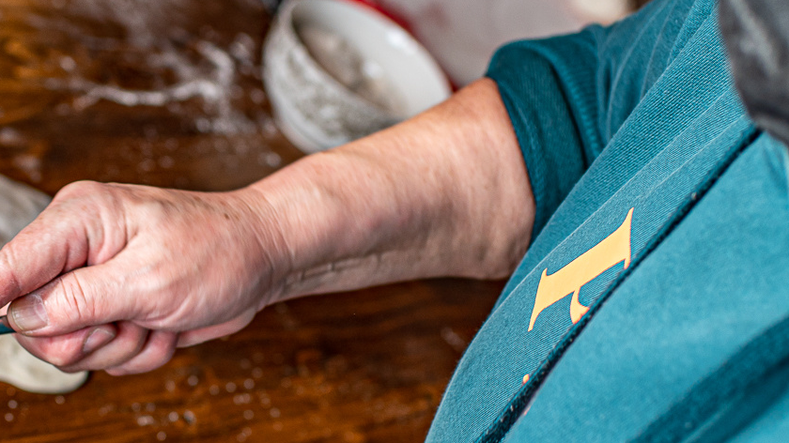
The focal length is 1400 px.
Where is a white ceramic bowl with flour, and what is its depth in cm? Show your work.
Position in the image: (343, 71)
Endpoints: (266, 53), (446, 96)
Size in pixels = sqrt((446 - 266)^2 + (96 - 53)^2) = 185 px
Actual size: about 12.4 cm
Depth = focal length * actual size / size in pixels = 1400 * 12.4 / 185 = 93.8 cm
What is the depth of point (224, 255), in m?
0.615
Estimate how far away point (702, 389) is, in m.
0.421
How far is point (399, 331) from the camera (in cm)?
83.2
